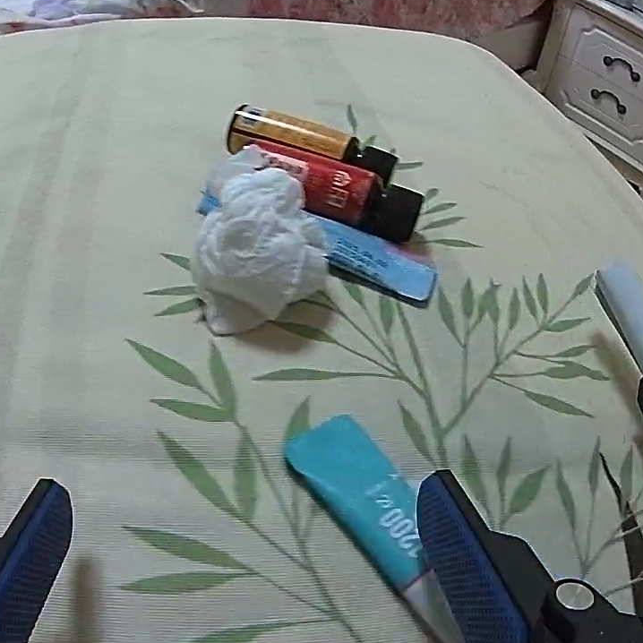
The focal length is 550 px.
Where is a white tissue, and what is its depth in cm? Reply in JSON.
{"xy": [258, 258], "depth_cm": 15.5}
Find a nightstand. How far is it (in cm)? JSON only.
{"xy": [636, 88], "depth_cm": 115.5}
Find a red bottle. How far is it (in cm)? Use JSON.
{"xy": [347, 193], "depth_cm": 19.1}
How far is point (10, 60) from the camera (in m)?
0.30
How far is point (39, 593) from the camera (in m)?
0.09
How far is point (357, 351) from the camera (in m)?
0.17
